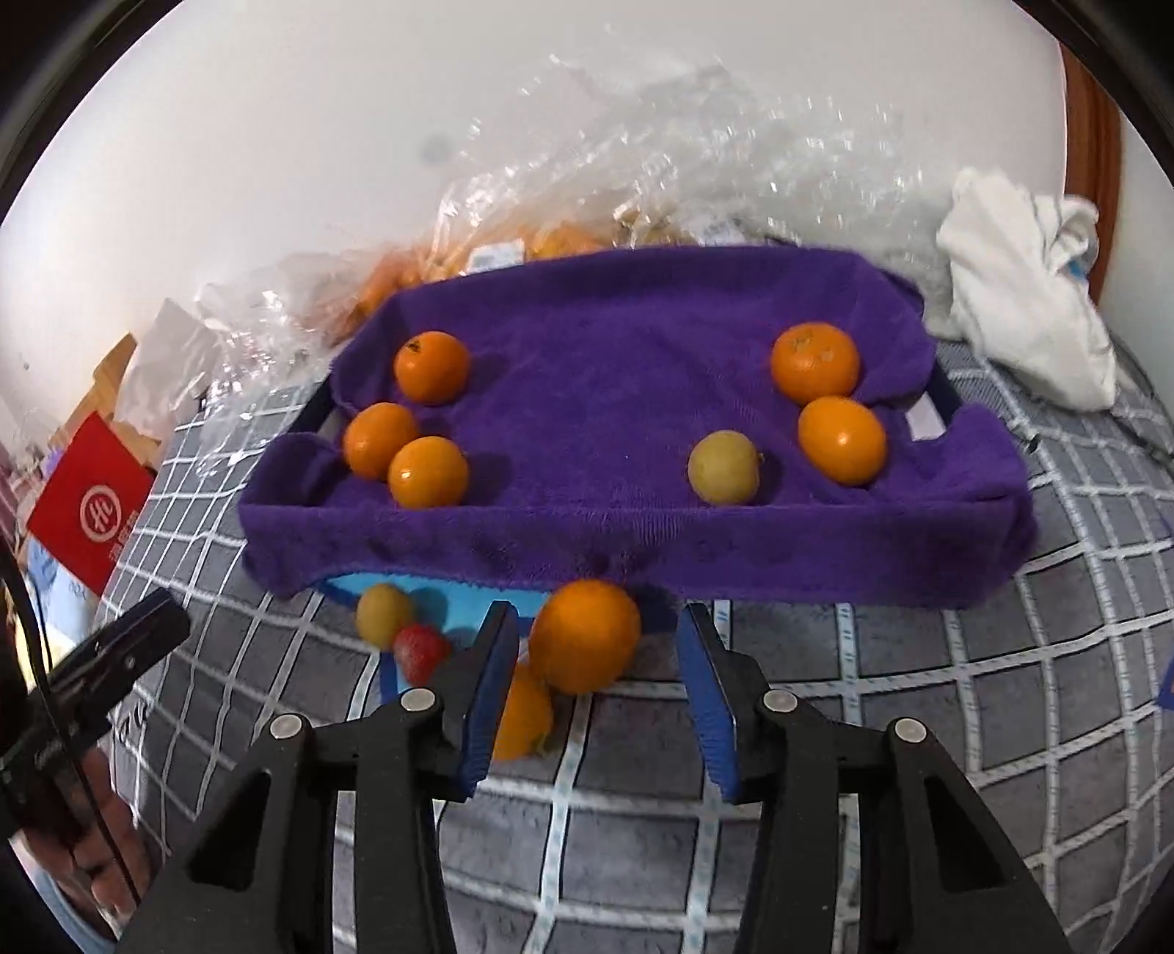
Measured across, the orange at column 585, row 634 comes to 2.9 cm.
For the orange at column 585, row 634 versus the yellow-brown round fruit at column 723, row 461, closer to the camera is the orange.
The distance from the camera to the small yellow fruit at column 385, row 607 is 14.7 cm.
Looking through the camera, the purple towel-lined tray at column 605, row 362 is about 23.3 cm away.
